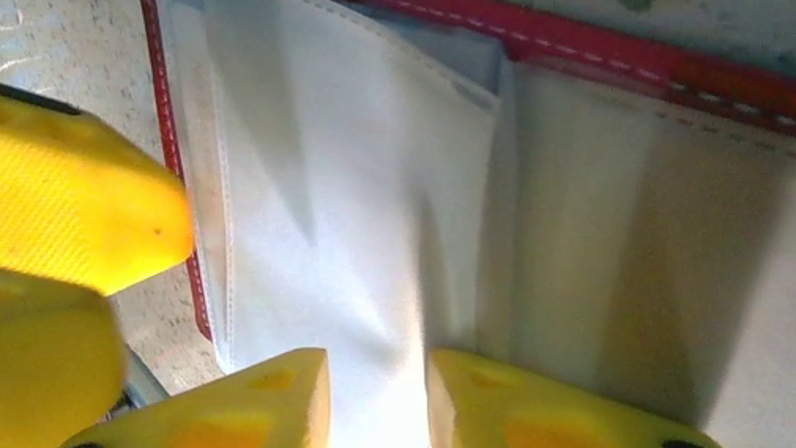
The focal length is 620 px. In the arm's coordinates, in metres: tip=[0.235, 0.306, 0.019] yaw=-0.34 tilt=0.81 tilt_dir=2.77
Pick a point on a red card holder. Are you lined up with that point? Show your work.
Red card holder: pixel (574, 30)
Going straight down, the gripper lands at: (413, 355)
Offset right in the image: about 0.019 m
Offset up in the image: about 0.054 m
Image right, in the arm's axes = (cos(yaw), sin(yaw)) = (cos(-0.34), sin(-0.34)) = (0.943, -0.333)
Image up, in the arm's axes = (-sin(yaw), cos(yaw)) = (0.333, 0.943)
Move = offset right * image right + offset up * image up = 0.019 * (0.943, -0.333) + 0.054 * (0.333, 0.943) = (0.036, 0.045) m
Goal = tip + move = (0.235, 0.306) + (0.036, 0.045) = (0.271, 0.351) m
Length of the move = sqrt(0.036^2 + 0.045^2) = 0.058 m
Lined up (within 0.02 m)? 0.058 >= 0.02, so no
